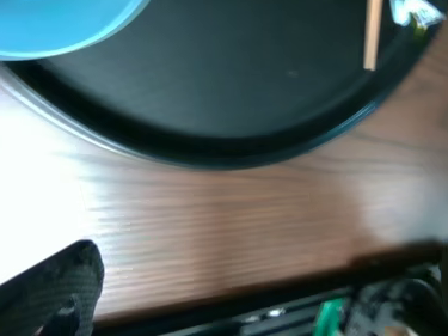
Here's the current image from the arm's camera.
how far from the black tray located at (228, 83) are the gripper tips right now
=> 17.0 cm.
